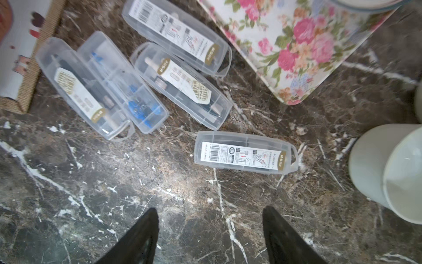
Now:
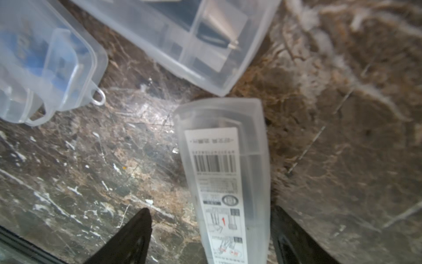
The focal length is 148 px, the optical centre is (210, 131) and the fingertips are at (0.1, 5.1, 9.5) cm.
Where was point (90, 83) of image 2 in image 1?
[161, 123]
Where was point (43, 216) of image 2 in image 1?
[62, 222]
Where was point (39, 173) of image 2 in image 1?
[87, 177]
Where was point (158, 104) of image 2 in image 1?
[187, 134]
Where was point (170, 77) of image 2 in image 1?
[194, 123]
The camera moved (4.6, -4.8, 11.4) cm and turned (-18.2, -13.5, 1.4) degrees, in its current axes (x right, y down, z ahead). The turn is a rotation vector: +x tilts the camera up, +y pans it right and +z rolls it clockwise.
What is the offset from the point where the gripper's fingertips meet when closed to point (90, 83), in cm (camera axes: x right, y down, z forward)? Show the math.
In image 1: (161, 123)
Lens distortion: small
Without the rotation = (161, 123) rotated by (18.2, 13.5, -1.4) degrees = (195, 76)
Parallax in x = 195 - 90 = 105 px
Pixels from centre = 195 - 210 = -15 px
Depth = (focal length * move right - pixels from centre * move ahead) / parallax = (148 * 4.6 - (-15) * 11.4) / 105 = (680.8 - (-171)) / 105 = 851.8 / 105 = 8.1 cm
Right of the camera: about -6.6 cm
Down from the camera: about -2.4 cm
From the fingertips = (right, down, depth) - fingertips = (-6.6, -2.4, 8.1) - (0.1, 5.1, 9.5) = (-6.7, -7.5, -1.4) cm
Between the fingers? no
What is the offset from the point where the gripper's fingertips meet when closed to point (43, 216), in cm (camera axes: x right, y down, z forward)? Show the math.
In image 1: (62, 222)
Lens distortion: small
Without the rotation = (62, 222) rotated by (18.2, 13.5, -1.4) degrees = (132, 159)
Parallax in x = 132 - 43 = 89 px
Pixels from centre = 132 - 210 = -78 px
Depth = (focal length * move right - pixels from centre * move ahead) / parallax = (148 * 4.6 - (-78) * 11.4) / 89 = (680.8 - (-889.2)) / 89 = 1570 / 89 = 17.6 cm
Right of the camera: about -19.8 cm
Down from the camera: about 9.5 cm
From the fingertips = (right, down, depth) - fingertips = (-19.8, 9.5, 17.6) - (0.1, 5.1, 9.5) = (-19.9, 4.4, 8.1) cm
Between the fingers? no
